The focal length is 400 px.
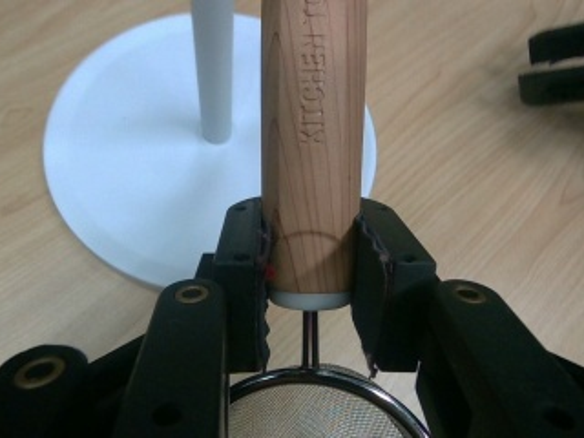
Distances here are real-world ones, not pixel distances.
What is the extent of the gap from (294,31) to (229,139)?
17.3 cm

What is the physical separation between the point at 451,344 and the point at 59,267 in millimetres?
219

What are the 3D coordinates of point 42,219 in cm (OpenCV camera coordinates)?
(-14.7, 0.1, 22.5)

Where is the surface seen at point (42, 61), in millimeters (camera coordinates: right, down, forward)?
(-174, -110, 265)

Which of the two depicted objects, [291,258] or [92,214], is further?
[92,214]

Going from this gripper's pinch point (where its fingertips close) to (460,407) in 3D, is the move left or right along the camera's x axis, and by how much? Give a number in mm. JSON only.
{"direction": "right", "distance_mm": 24}

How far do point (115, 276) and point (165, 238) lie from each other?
35 millimetres

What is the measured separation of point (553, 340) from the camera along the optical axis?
246 mm

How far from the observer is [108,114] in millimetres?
246

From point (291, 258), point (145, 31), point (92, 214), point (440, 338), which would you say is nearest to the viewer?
point (440, 338)

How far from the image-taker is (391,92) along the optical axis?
0.302 metres

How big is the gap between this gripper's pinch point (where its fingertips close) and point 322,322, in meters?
0.127

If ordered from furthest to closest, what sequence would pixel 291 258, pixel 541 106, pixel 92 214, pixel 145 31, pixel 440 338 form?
pixel 541 106 > pixel 145 31 > pixel 92 214 > pixel 291 258 > pixel 440 338

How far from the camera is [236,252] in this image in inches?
3.15

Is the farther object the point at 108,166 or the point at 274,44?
the point at 108,166

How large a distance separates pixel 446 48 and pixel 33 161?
0.318m

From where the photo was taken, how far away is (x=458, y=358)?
6.2 centimetres

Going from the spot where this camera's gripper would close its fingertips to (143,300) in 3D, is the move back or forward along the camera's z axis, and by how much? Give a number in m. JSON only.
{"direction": "forward", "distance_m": 0.104}

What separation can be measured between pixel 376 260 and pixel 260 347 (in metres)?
0.030

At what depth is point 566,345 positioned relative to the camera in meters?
0.246

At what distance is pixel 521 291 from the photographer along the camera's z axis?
0.255m

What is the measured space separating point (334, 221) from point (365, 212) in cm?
1.1

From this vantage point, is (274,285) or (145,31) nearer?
(274,285)

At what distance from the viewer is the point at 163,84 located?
0.261 meters

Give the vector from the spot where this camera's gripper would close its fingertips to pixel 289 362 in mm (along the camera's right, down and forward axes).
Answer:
(-5, 71, 104)

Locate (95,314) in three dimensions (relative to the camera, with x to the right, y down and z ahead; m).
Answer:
(-0.108, 0.053, 0.211)

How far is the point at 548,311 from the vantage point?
0.828 ft
